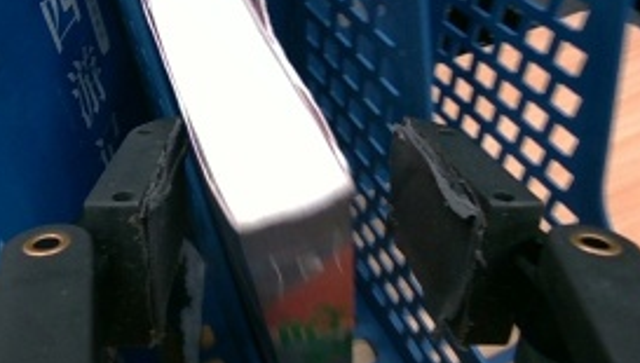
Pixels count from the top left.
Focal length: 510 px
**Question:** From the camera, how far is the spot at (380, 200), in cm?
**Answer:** about 24.8 centimetres

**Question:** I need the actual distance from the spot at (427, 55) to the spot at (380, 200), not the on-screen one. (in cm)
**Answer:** about 9.5 centimetres

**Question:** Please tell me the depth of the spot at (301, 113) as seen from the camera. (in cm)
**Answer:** about 7.5 centimetres

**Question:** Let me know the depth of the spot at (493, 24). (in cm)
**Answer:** about 25.7 centimetres

